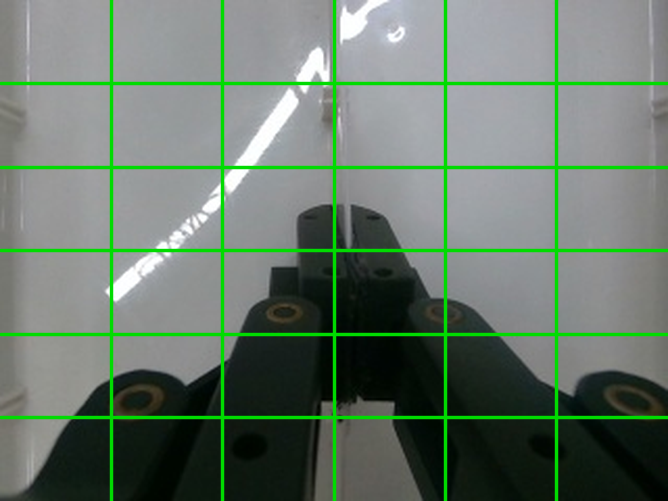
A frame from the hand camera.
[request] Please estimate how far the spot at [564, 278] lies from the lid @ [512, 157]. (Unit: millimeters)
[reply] 46
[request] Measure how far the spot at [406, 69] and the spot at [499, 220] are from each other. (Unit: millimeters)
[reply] 61
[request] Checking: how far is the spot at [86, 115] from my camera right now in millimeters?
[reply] 157
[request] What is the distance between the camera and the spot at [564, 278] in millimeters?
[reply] 160
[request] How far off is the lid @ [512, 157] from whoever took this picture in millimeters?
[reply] 159
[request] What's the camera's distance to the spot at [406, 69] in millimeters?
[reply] 158
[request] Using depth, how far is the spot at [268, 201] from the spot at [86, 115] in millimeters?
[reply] 72
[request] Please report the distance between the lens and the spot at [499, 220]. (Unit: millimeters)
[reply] 159
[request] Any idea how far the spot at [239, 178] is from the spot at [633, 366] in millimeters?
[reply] 151
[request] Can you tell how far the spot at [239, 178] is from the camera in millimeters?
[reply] 159
